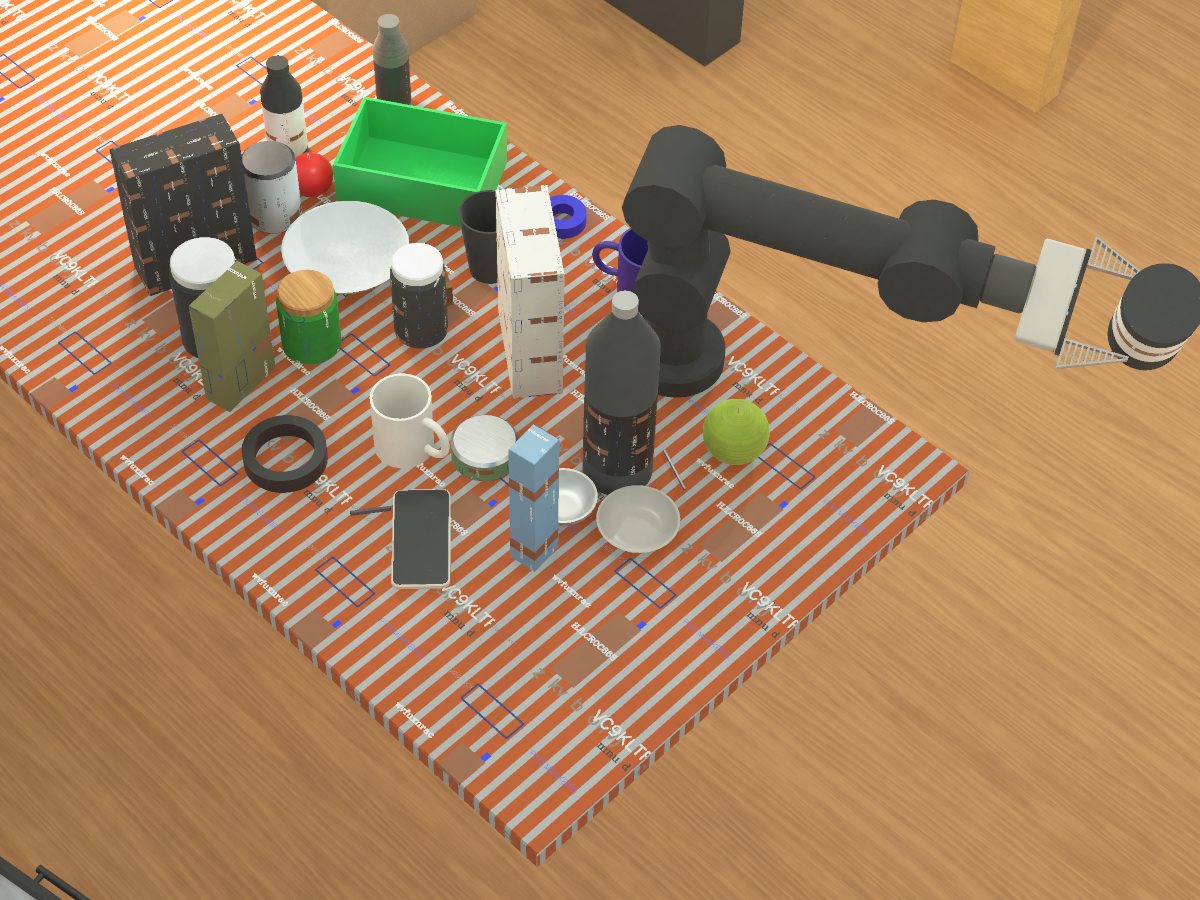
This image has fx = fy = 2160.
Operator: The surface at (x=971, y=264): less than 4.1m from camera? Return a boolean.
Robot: True
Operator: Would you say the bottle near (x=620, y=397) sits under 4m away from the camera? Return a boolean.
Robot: True
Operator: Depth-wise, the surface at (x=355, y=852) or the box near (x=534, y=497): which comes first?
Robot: That would be the box near (x=534, y=497).
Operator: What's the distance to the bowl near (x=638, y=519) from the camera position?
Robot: That's 2.65m.
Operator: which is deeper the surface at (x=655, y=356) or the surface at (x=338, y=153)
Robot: The surface at (x=338, y=153) is more distant.
